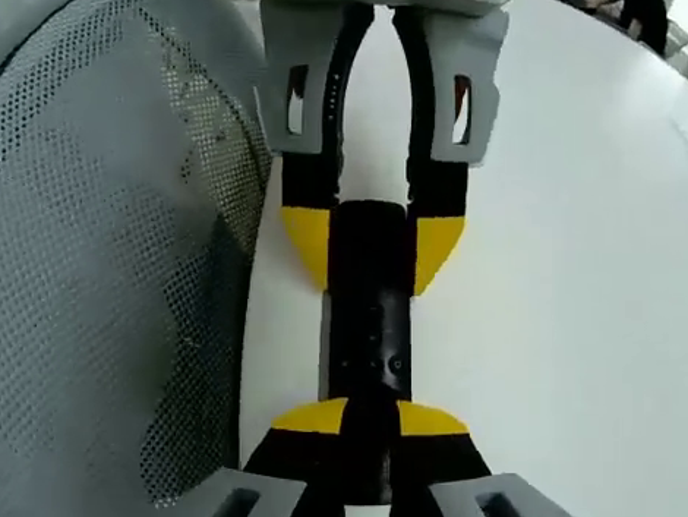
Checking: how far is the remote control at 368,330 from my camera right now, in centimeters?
13.4 centimeters
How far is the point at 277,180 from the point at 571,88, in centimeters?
33.2 centimeters
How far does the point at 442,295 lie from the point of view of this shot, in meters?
0.157 meters
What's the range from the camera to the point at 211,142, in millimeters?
226 millimeters
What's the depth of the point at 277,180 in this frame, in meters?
0.187 meters
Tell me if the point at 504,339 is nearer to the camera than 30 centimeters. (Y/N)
Y
